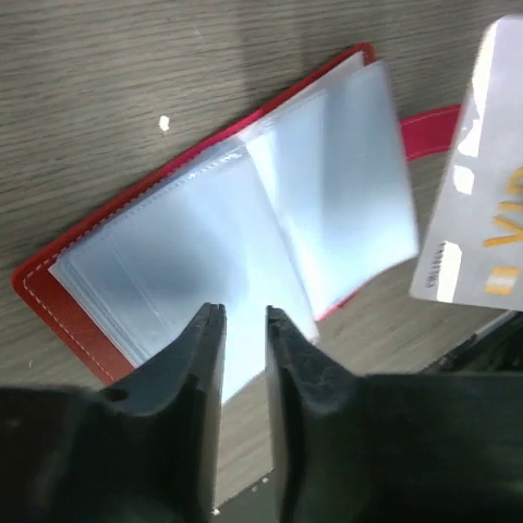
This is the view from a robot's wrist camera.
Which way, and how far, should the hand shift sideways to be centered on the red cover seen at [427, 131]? right 8.9 centimeters
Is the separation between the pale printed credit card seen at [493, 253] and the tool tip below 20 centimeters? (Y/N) Y
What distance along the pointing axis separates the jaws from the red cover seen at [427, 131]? ~9.8 centimeters
